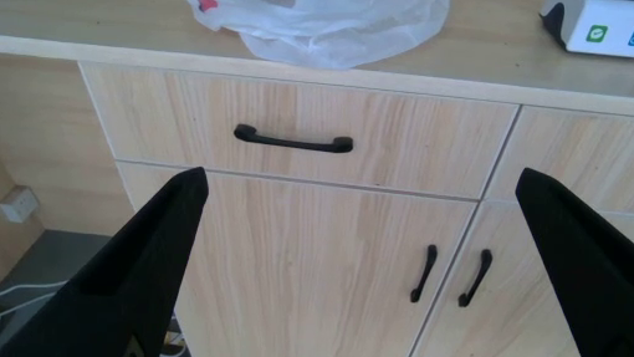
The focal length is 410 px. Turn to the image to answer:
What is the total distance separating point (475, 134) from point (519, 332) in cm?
42.8

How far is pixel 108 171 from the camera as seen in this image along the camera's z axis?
1219mm

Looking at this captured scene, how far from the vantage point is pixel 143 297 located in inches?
3.46

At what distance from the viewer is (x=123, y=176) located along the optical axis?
0.54 metres

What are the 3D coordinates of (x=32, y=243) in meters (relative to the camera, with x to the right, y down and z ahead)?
(-0.939, 0.217, 1.409)

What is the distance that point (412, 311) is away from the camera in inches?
26.23

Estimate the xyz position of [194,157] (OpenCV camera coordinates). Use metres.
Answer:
(-0.144, -0.024, 0.503)

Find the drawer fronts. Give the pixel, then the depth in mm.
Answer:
(298, 113), 443 mm

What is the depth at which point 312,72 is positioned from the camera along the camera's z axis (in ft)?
1.33

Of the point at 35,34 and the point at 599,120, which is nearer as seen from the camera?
the point at 599,120

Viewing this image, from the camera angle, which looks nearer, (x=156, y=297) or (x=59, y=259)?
(x=156, y=297)

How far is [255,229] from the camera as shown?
1.895 feet

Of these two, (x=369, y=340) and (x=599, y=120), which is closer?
(x=599, y=120)

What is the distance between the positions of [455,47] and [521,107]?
3.88 inches

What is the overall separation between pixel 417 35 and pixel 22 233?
1.44 metres

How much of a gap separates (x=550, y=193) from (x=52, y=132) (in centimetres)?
130.9

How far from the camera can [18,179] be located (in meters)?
1.30

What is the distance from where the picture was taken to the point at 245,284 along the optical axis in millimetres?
670
